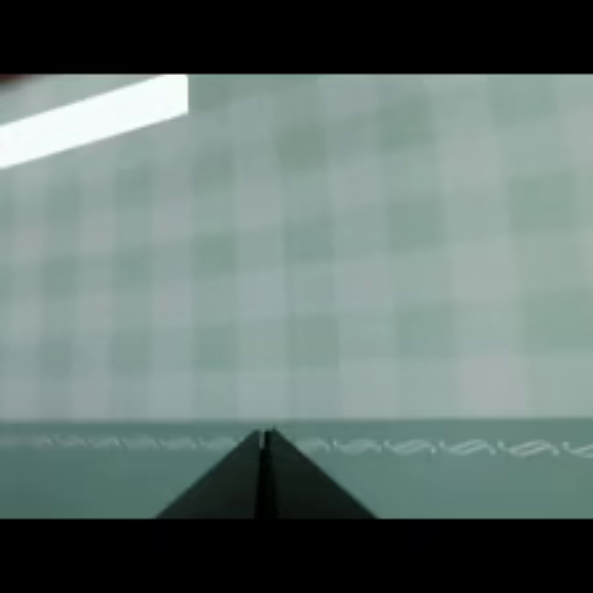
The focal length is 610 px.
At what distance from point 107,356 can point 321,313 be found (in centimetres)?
19.2

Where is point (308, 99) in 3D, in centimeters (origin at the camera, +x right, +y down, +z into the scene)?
(4.0, -18.2, 47.9)

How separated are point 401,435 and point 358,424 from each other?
0.029 meters

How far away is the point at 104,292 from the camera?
20.78 inches

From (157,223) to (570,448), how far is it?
0.353m

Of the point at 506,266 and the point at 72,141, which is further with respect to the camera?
the point at 72,141

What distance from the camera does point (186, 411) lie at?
0.471 meters

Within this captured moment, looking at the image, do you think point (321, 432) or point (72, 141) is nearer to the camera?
point (321, 432)

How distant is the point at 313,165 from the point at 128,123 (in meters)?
0.194

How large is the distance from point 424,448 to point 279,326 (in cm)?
13.5

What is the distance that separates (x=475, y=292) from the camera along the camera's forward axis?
39.4 cm

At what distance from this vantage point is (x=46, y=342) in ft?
1.786

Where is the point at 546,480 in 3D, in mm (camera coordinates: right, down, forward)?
(171, 90, 361)

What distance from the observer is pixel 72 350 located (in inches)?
20.87

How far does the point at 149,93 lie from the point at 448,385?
370 mm

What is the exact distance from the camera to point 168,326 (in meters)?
0.493

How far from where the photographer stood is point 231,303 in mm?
472

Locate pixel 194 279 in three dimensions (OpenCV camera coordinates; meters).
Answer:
(-0.051, -0.041, 0.491)

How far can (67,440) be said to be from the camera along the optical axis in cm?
51.3

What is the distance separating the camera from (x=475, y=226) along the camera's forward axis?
0.404 m
